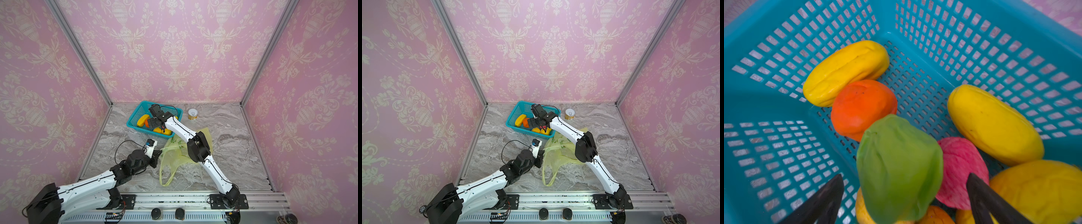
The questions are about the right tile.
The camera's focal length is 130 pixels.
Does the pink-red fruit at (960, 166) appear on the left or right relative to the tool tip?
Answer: right
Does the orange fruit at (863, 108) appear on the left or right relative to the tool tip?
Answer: left
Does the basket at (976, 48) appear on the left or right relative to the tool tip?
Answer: right
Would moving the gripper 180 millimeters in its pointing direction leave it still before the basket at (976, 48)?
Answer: nope
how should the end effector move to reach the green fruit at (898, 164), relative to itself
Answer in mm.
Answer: left 2 millimeters, up 22 millimeters, back 5 millimeters
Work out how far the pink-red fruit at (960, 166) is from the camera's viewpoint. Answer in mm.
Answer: about 117 millimeters
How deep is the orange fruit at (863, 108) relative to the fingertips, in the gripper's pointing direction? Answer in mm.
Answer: about 54 millimeters
